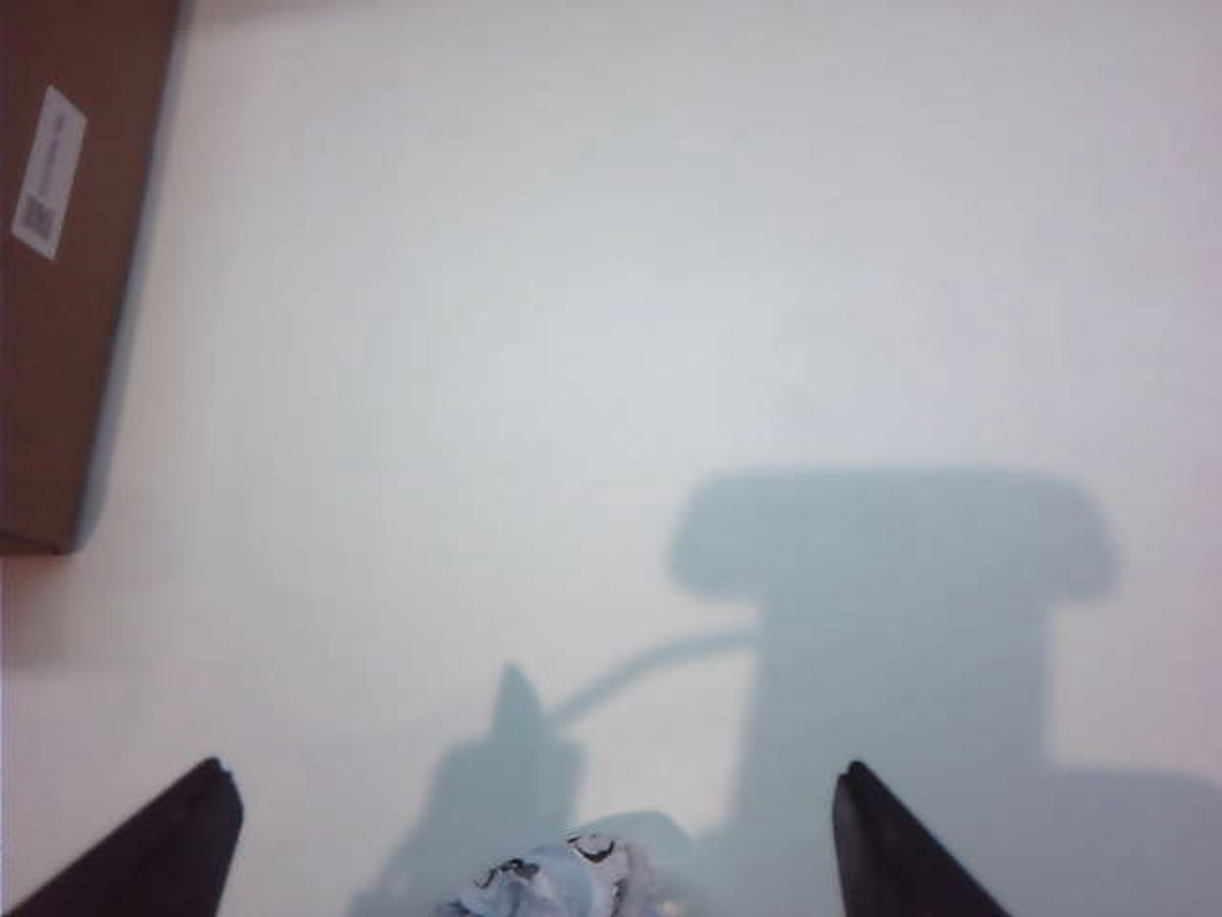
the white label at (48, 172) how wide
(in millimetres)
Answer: About 12 mm across.
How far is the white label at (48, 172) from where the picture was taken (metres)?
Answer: Roughly 0.214 m.
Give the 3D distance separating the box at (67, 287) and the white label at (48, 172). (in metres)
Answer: 0.028 m or so.
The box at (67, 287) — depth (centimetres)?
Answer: Roughly 21.7 cm.
